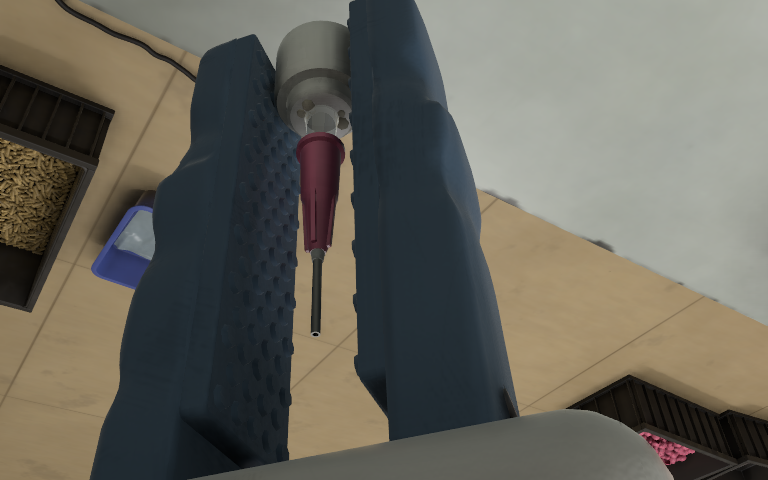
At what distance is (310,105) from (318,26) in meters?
0.02

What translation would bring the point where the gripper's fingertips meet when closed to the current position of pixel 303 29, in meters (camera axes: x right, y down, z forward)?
(-0.011, -0.002, -0.006)

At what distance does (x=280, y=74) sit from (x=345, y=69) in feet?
0.04

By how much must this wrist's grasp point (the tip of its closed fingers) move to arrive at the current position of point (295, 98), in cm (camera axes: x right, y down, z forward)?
(-1.1, 1.1, -1.2)

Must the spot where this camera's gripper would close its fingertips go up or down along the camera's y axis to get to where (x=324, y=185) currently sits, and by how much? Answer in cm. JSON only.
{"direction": "down", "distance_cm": 2.7}

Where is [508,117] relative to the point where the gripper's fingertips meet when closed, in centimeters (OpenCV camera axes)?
(3.9, 0.0, 7.0)

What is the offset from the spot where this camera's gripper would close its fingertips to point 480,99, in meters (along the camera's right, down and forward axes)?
(0.030, -0.004, 0.065)

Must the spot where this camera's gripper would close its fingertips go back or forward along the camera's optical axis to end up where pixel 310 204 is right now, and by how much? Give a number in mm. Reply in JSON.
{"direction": "back", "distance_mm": 26}

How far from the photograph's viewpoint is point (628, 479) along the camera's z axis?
51mm

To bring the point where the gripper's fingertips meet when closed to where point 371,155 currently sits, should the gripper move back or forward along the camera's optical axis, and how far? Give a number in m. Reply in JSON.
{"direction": "back", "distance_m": 0.036}

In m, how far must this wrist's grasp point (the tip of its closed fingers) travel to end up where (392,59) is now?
0.03

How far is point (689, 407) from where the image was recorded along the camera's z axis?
1.94 m

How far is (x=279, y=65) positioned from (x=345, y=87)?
13mm

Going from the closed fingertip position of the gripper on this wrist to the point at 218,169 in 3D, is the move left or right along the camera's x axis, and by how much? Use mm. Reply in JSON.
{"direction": "left", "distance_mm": 21}

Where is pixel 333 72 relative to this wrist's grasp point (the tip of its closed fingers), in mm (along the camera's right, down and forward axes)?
(-5, 7, -12)

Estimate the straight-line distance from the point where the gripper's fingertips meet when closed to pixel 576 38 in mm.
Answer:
76

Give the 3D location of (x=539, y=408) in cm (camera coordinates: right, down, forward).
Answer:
(42.4, 45.9, 194.1)

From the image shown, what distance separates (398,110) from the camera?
9.9cm

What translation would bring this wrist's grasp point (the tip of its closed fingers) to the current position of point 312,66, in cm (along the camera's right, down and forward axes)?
(-0.8, 0.6, -1.3)

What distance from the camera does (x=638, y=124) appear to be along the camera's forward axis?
206 millimetres
